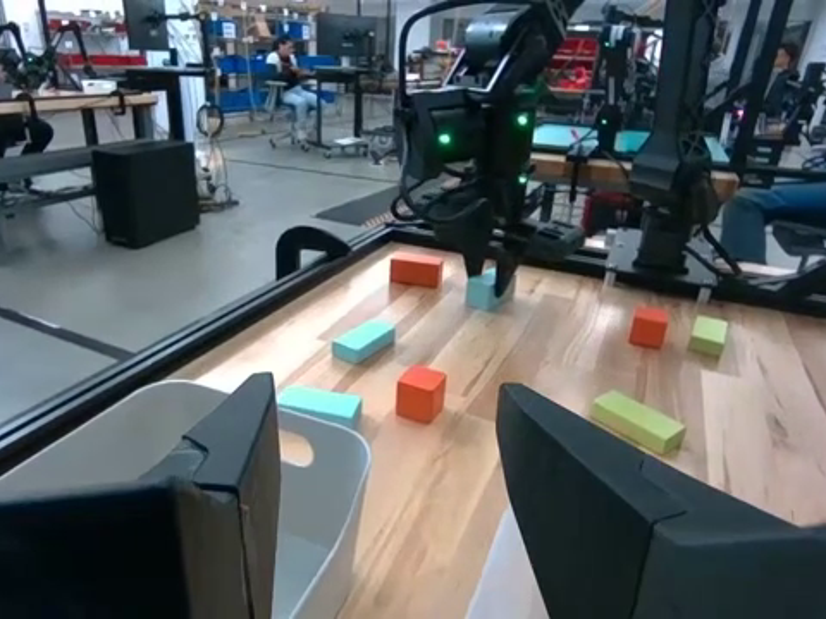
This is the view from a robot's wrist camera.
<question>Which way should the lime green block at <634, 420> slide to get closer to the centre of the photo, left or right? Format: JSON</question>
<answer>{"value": "left"}</answer>
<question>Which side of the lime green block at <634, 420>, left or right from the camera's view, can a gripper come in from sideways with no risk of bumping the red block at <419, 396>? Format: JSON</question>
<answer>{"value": "right"}</answer>
